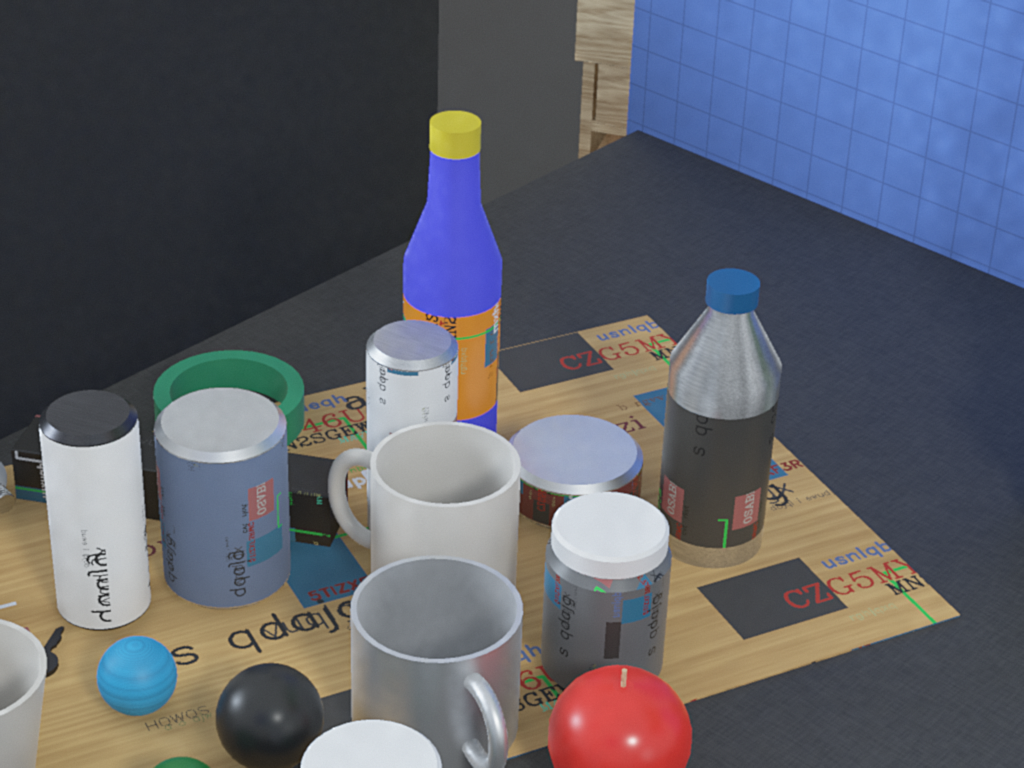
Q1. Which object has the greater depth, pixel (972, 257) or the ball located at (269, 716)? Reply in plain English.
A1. Seen from the camera, of pixel (972, 257) and the ball located at (269, 716) the further one is pixel (972, 257).

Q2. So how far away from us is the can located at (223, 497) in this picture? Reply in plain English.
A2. In this image, the depth of the can located at (223, 497) is roughly 1.22 meters.

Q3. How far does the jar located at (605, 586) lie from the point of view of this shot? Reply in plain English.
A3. The depth of the jar located at (605, 586) is 1.17 meters.

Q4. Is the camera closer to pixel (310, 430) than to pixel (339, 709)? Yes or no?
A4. no

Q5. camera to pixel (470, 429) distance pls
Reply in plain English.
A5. In camera coordinates, pixel (470, 429) has a depth of 1.27 meters.

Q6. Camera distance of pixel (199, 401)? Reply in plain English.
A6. In camera coordinates, pixel (199, 401) has a depth of 1.26 meters.

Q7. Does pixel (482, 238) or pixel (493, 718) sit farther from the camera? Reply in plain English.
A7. Between pixel (482, 238) and pixel (493, 718), the one lying at greater depth is pixel (482, 238).

